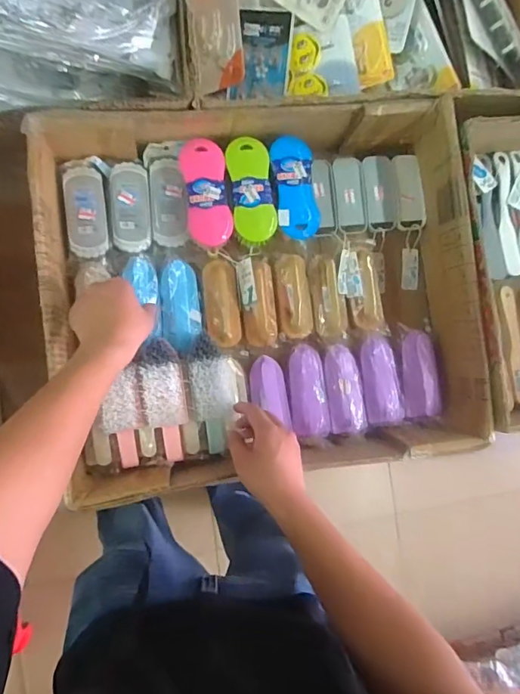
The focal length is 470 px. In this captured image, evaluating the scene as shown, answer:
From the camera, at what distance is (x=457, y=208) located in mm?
660

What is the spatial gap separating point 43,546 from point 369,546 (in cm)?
101.6

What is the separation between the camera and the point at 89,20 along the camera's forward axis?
557 mm

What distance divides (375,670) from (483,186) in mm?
681

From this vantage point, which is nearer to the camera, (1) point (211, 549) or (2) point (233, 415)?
(2) point (233, 415)

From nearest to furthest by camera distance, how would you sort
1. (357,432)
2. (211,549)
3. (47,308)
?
1. (47,308)
2. (357,432)
3. (211,549)

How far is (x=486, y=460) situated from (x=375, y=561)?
1.684 feet

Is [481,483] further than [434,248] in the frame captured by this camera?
Yes

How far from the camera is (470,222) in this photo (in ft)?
2.147

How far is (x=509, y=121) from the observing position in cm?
65.8

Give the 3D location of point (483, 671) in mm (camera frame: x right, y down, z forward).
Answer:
(595, 865, 1241)

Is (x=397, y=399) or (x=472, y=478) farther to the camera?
(x=472, y=478)

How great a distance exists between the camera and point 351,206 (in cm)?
74.2

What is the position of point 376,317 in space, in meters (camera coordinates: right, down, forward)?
(0.182, -0.046, 0.730)

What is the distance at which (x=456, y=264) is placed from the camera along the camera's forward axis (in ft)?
2.193

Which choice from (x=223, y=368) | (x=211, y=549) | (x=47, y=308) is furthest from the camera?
(x=211, y=549)

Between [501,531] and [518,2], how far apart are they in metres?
1.496

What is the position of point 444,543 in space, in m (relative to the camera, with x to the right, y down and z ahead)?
(0.620, 0.663, 1.569)

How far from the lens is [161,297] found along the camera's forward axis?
0.682 metres

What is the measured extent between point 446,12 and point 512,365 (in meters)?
0.568

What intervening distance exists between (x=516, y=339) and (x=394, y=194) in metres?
0.311

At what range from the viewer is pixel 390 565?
1.548 metres

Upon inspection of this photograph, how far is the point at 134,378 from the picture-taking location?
62.7 centimetres
